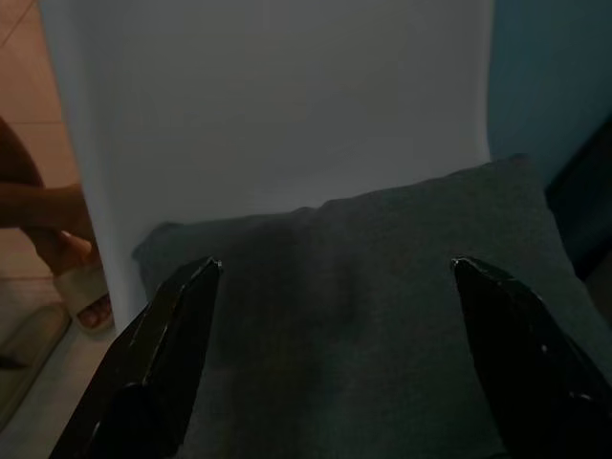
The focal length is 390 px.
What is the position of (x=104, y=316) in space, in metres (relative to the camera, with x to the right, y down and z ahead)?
(-0.434, 0.192, 0.813)

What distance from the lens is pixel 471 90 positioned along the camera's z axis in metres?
0.38

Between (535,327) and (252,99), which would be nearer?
(535,327)

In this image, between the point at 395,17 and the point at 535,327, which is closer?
the point at 535,327

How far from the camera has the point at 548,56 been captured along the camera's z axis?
41.8 centimetres

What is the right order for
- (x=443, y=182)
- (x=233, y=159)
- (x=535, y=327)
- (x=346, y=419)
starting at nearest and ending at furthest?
(x=535, y=327)
(x=346, y=419)
(x=233, y=159)
(x=443, y=182)

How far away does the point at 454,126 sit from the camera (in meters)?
0.40

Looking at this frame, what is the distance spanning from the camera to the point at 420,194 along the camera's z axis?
0.39 m

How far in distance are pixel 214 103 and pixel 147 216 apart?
0.11 meters

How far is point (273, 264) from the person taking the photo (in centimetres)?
33.2

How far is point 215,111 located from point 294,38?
82 mm

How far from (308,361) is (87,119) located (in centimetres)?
23.1

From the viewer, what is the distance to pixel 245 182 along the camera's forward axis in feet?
1.16

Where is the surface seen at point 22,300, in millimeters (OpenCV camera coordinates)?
(-630, 164, 840)

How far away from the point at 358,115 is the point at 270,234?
13.6 cm

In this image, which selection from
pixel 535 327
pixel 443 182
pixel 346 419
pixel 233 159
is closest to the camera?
pixel 535 327

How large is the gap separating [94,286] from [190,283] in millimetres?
852

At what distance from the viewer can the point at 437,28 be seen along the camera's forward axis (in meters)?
0.33

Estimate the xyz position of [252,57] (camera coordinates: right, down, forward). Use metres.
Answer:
(-0.044, -0.127, 0.293)

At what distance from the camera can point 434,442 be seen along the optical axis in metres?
0.29

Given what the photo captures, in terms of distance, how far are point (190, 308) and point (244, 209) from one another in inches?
11.27

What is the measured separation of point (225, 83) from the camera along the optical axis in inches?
11.62

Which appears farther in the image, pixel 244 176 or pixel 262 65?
pixel 244 176
